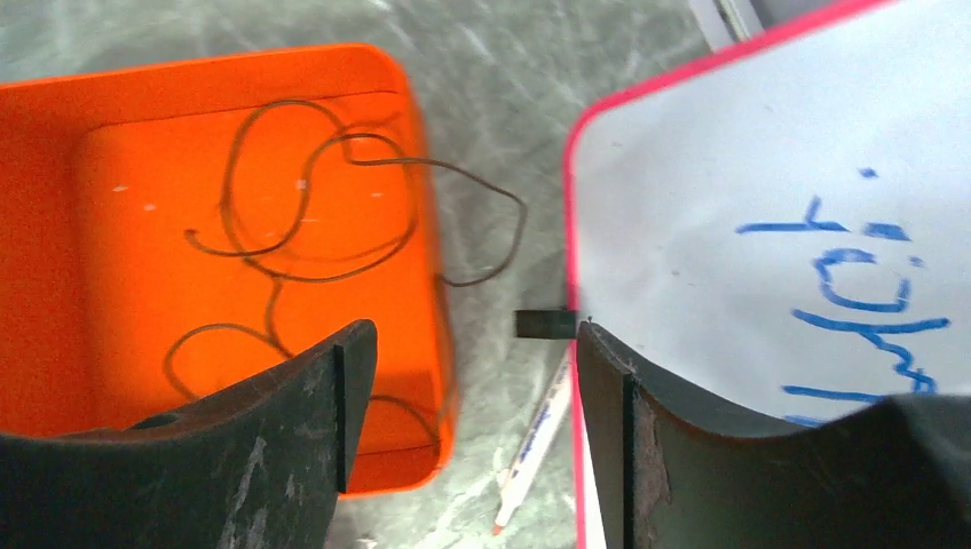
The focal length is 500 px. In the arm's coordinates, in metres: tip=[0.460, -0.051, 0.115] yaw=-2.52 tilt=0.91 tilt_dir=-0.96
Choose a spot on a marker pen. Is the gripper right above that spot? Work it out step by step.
Marker pen: at (538, 439)
Going straight down, the gripper lands at: (483, 315)
Error right in the picture ≈ 0.027 m
Error up in the picture ≈ -0.061 m
Picture right, in the arm's axes = (cos(yaw), sin(yaw)) = (cos(-2.52), sin(-2.52)) = (-0.813, -0.582)
Picture up, in the arm's axes = (-sin(yaw), cos(yaw)) = (0.582, -0.813)
Move = error right × picture right + error up × picture up = 0.027 × (-0.813, -0.582) + (-0.061) × (0.582, -0.813) = (-0.057, 0.034) m
Target = tip + move = (0.460, -0.051) + (-0.057, 0.034) = (0.403, -0.017) m
Length of the move = √((-0.057)² + 0.034²) = 0.066 m
Lined up (within 0.02 m)? 0.066 ≥ 0.02, so no
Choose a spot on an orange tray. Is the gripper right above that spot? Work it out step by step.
Orange tray: at (46, 229)
Going straight down, the gripper lands at: (483, 315)
Error right in the picture ≈ -0.211 m
Error up in the picture ≈ 0.043 m
Picture right, in the arm's axes = (cos(yaw), sin(yaw)) = (cos(-2.52), sin(-2.52)) = (-0.813, -0.582)
Picture up, in the arm's axes = (-sin(yaw), cos(yaw)) = (0.582, -0.813)
Move = error right × picture right + error up × picture up = -0.211 × (-0.813, -0.582) + 0.043 × (0.582, -0.813) = (0.197, 0.088) m
Target = tip + move = (0.460, -0.051) + (0.197, 0.088) = (0.657, 0.037) m
Length of the move = √(0.197² + 0.088²) = 0.216 m
Lined up (within 0.02 m)? 0.216 ≥ 0.02, so no
